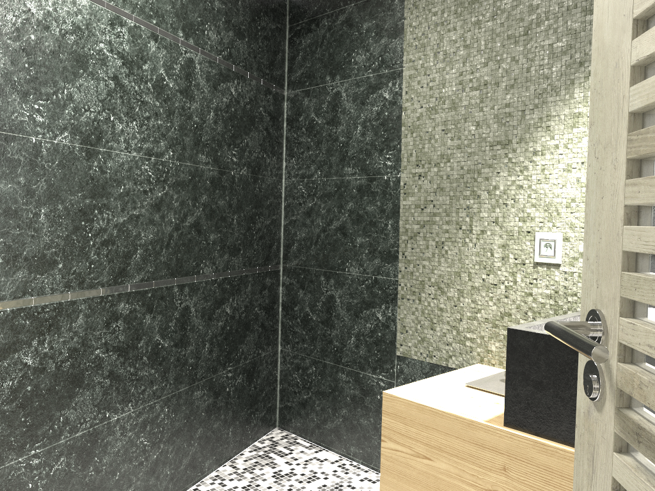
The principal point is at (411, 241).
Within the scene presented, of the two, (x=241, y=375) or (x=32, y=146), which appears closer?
(x=32, y=146)

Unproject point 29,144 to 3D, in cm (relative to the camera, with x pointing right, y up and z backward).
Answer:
(-129, 33, -189)

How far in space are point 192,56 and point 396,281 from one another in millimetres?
1502

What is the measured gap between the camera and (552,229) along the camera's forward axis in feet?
7.77

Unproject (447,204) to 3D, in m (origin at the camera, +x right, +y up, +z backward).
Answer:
(0.18, 0.18, -2.74)

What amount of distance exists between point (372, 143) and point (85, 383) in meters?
1.78

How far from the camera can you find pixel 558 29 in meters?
2.35

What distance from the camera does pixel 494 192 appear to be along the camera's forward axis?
256 centimetres

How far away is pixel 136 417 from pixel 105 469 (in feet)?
0.76

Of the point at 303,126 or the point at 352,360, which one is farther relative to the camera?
the point at 303,126

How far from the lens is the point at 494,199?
8.41ft

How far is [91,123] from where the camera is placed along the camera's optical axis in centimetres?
214

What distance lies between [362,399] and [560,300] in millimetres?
1367

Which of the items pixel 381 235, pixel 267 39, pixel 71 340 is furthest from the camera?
pixel 267 39

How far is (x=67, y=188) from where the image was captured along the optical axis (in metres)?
2.05

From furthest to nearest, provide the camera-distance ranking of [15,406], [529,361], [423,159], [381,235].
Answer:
1. [381,235]
2. [423,159]
3. [15,406]
4. [529,361]

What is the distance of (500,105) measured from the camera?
2.54m

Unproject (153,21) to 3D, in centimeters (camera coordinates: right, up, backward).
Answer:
(-112, 96, -244)

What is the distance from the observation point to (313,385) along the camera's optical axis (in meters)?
3.44

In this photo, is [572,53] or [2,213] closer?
[2,213]

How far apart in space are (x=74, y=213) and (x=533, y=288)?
1.84 metres

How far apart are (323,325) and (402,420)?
1.39 m

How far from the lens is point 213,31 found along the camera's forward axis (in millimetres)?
2855
